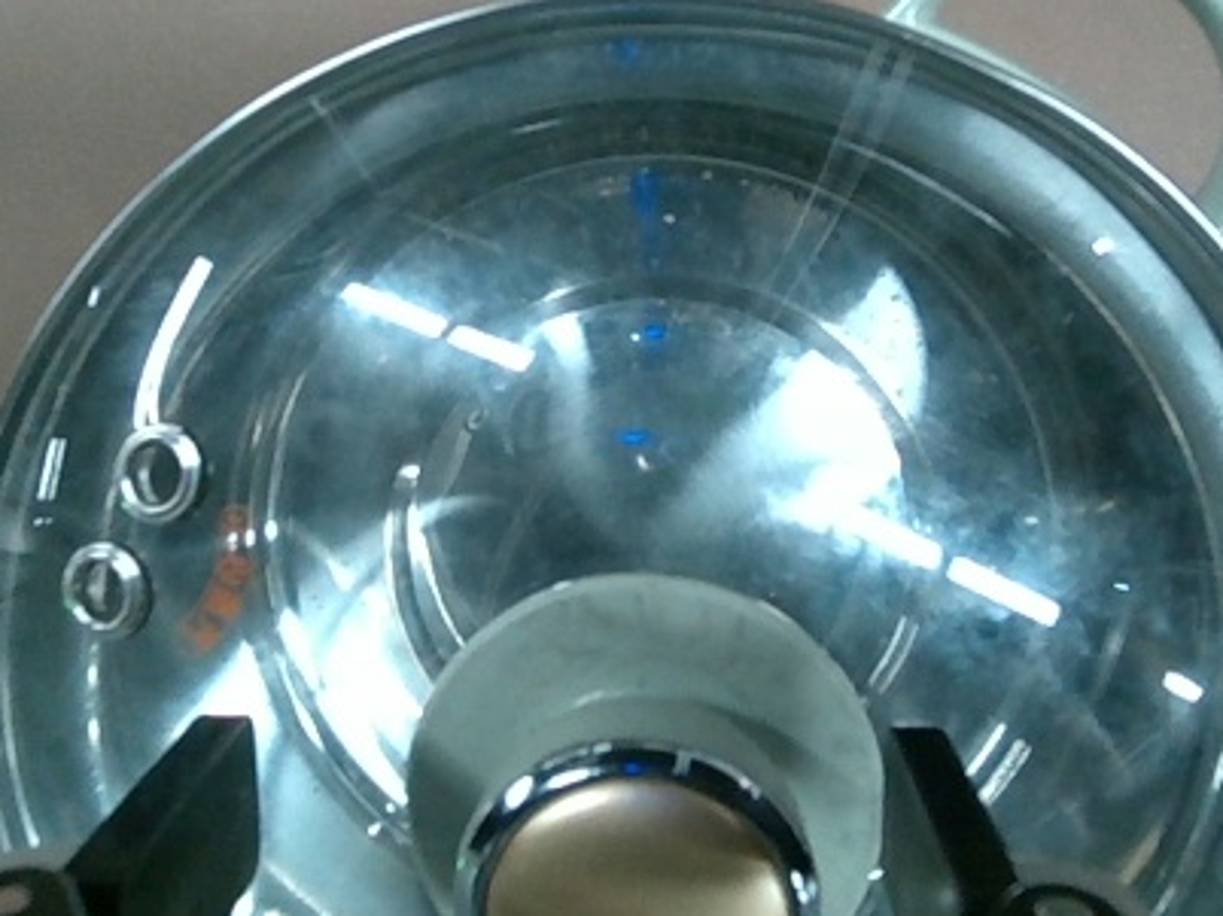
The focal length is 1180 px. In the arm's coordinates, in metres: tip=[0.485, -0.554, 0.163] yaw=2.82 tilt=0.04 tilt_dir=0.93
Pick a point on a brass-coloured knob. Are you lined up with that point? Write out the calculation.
Brass-coloured knob: at (643, 881)
Spot straight below the gripper: (571, 796)
Gap right in the picture ~ 0.010 m
Gap up in the picture ~ 0.003 m
Picture right, in the arm's axes = (cos(yaw), sin(yaw)) = (cos(2.82), sin(2.82)) = (-0.949, 0.316)
Picture up, in the arm's axes = (-sin(yaw), cos(yaw)) = (-0.316, -0.949)
Move = gap right * picture right + gap up * picture up = 0.010 * (-0.949, 0.316) + 0.003 * (-0.316, -0.949) = (-0.010, 0.000) m
Goal = tip + move = (0.485, -0.554) + (-0.010, 0.000) = (0.475, -0.554) m
Distance to move = sqrt((-0.010)**2 + 0.000**2) = 0.010 m
Lined up (within 0.02 m)? 0.010 < 0.02, so yes
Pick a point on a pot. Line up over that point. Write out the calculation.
Pot: at (667, 521)
Spot straight below the gripper: (571, 796)
Gap right in the picture ~ 0.014 m
Gap up in the picture ~ 0.025 m
Picture right, in the arm's axes = (cos(yaw), sin(yaw)) = (cos(2.82), sin(2.82)) = (-0.949, 0.316)
Picture up, in the arm's axes = (-sin(yaw), cos(yaw)) = (-0.316, -0.949)
Move = gap right * picture right + gap up * picture up = 0.014 * (-0.949, 0.316) + 0.025 * (-0.316, -0.949) = (-0.021, -0.019) m
Goal = tip + move = (0.485, -0.554) + (-0.021, -0.019) = (0.464, -0.573) m
Distance to move = sqrt((-0.021)**2 + (-0.019)**2) = 0.028 m
Lined up before moving (within 0.02 m)? 0.028 >= 0.02, so no
